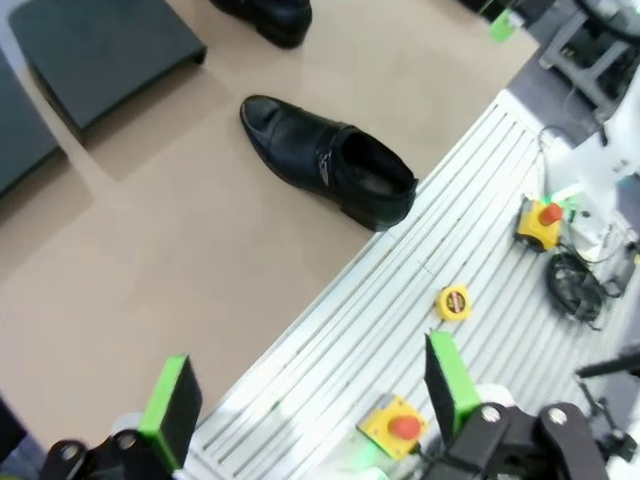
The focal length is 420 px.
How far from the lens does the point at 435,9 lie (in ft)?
2.56

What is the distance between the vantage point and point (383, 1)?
29.47 inches

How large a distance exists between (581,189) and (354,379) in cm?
60.1

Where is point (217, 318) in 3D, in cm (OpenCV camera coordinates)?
(-12.2, 9.4, 48.9)

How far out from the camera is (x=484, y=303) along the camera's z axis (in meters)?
0.73

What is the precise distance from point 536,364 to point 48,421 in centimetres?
80.6

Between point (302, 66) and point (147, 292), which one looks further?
point (302, 66)

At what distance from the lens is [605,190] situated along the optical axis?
2.420 feet

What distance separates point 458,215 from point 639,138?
0.39m

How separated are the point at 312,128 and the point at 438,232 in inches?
13.74

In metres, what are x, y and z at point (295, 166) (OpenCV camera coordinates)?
(-0.032, -0.095, 0.537)

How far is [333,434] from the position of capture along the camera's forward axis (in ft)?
1.98

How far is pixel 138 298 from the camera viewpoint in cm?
47.4

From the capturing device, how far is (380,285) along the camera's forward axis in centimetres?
70.1

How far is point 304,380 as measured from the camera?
0.62 m

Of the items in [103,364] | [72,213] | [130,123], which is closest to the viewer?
[103,364]

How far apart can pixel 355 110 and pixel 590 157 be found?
19.83 inches

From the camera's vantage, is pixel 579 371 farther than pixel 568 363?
No

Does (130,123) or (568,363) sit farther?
(568,363)

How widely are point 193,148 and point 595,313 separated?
823 millimetres

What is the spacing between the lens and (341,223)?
567 mm

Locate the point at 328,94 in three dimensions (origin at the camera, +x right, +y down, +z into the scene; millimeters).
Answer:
(15, -229, 635)

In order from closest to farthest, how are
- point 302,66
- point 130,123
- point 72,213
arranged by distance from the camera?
point 72,213 → point 130,123 → point 302,66
